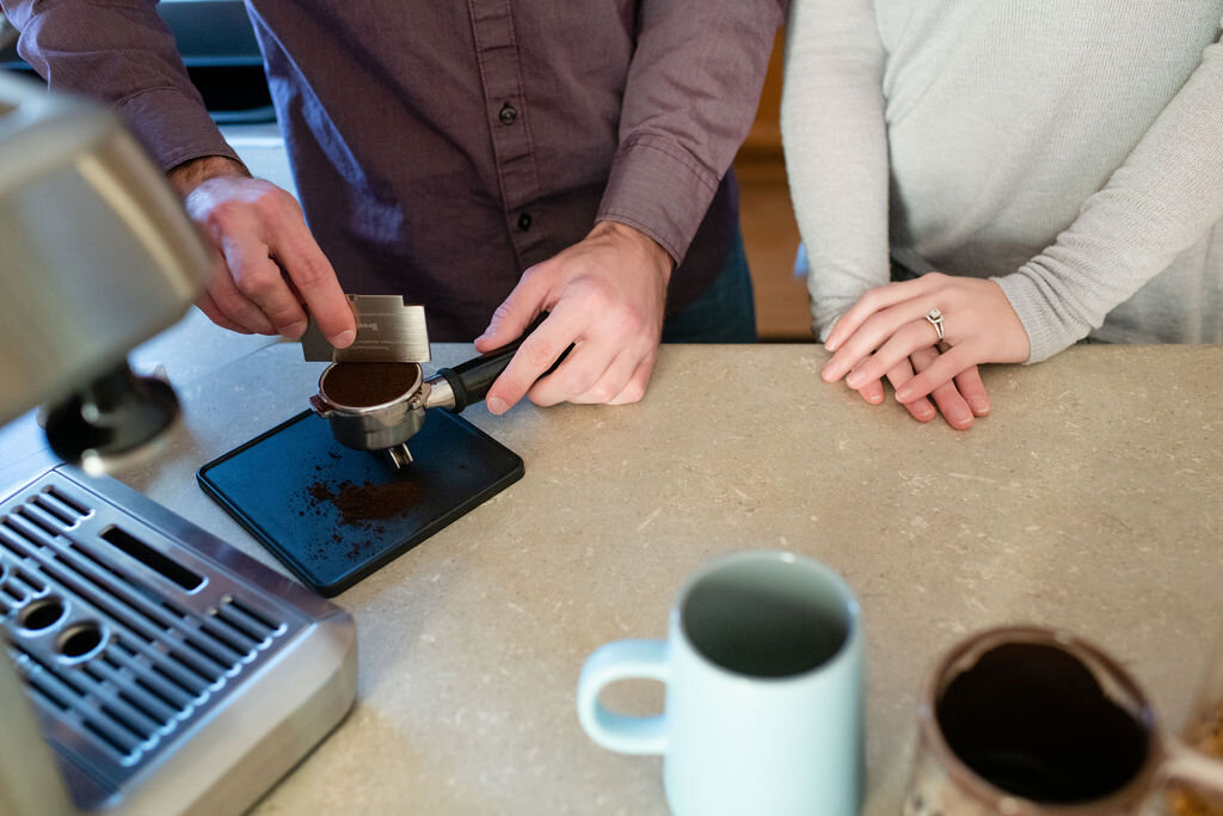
What's the range from the camera to the blue silicone tamping mat at pixel column 355, row 492?
A: 85.6 cm
B: 149.7 cm
A
